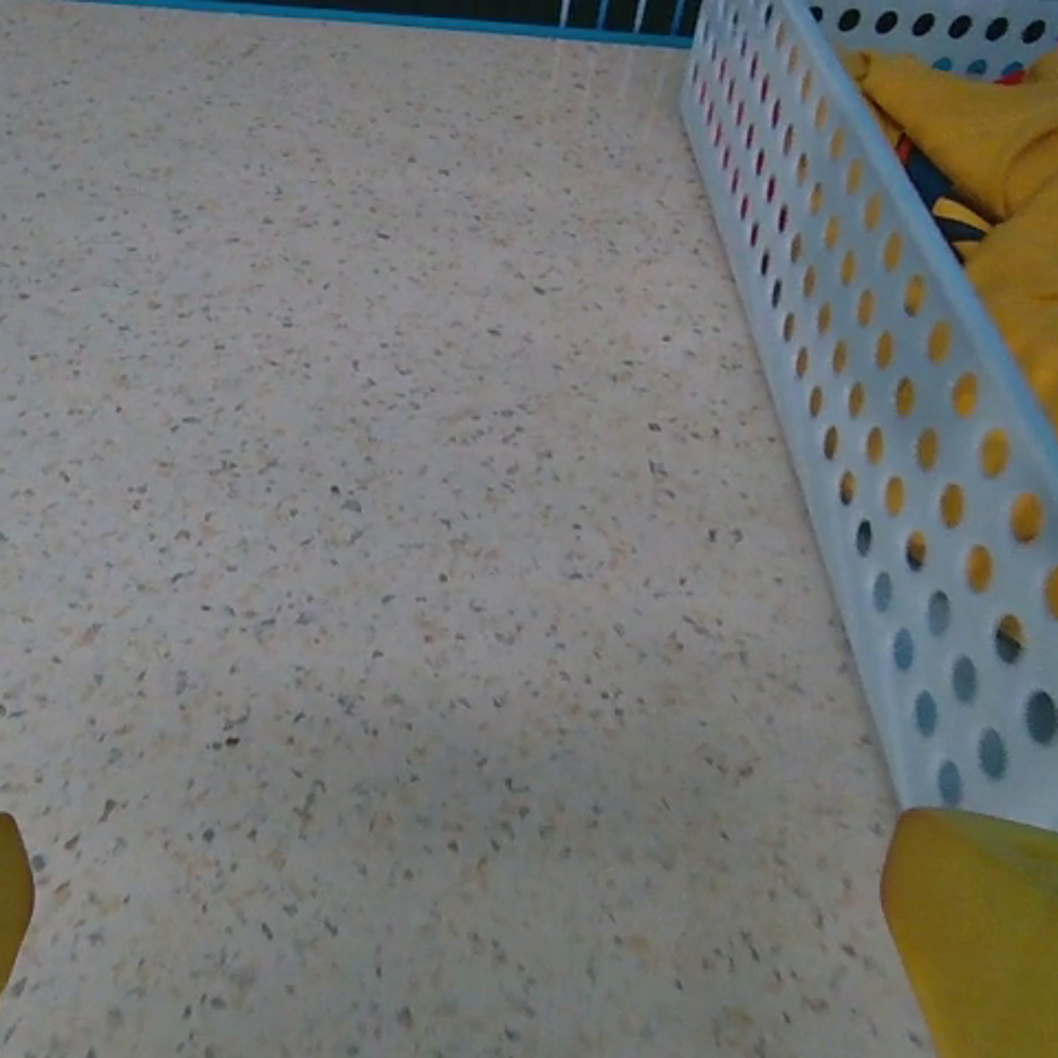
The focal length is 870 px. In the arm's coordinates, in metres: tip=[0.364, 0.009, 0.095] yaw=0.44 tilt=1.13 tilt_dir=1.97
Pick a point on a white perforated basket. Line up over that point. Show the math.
White perforated basket: pixel (902, 441)
Spot straight below the gripper: (423, 1005)
Error right in the picture: about 0.096 m
Error up in the picture: about 0.094 m
Picture right, in the arm's axes = (cos(yaw), sin(yaw)) = (cos(0.44), sin(0.44)) = (0.905, 0.426)
Picture up, in the arm's axes = (-sin(yaw), cos(yaw)) = (-0.426, 0.905)
Move = error right * picture right + error up * picture up = 0.096 * (0.905, 0.426) + 0.094 * (-0.426, 0.905) = (0.047, 0.126) m
New position = tip + move = (0.364, 0.009) + (0.047, 0.126) = (0.411, 0.135) m
Length of the move = sqrt(0.047^2 + 0.126^2) = 0.134 m
Lined up before moving (within 0.02 m)? 0.134 >= 0.02, so no
